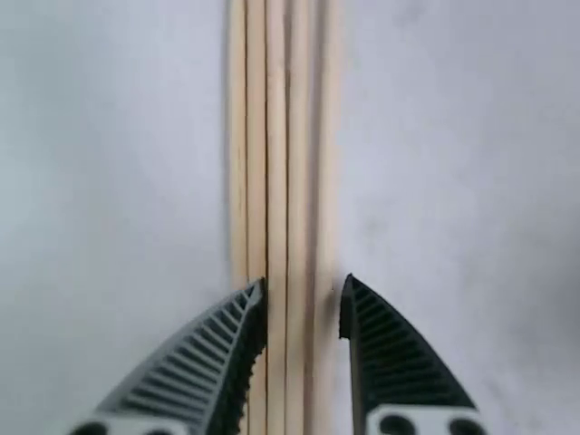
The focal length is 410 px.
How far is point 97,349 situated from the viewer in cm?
15.4

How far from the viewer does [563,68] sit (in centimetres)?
12.5

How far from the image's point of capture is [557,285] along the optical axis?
0.436ft

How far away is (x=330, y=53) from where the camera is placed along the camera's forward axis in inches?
5.04

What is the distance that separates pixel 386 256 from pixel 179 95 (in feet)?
0.29

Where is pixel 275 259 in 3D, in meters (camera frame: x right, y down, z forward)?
(-0.002, 0.015, 0.139)

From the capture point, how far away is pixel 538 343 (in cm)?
13.6

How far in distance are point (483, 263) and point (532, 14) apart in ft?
0.25

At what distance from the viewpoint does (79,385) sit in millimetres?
157

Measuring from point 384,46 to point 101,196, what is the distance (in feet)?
0.35

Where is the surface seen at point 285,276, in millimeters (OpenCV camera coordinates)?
(1, 21, 139)

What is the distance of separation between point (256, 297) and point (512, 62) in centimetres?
10.5

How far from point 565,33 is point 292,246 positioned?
106 mm

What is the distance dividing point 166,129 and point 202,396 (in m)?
0.09

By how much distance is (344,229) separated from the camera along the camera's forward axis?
138 mm

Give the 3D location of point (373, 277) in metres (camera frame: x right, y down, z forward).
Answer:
(0.031, 0.021, 0.140)

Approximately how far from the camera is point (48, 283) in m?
0.15

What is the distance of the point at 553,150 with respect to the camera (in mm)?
128
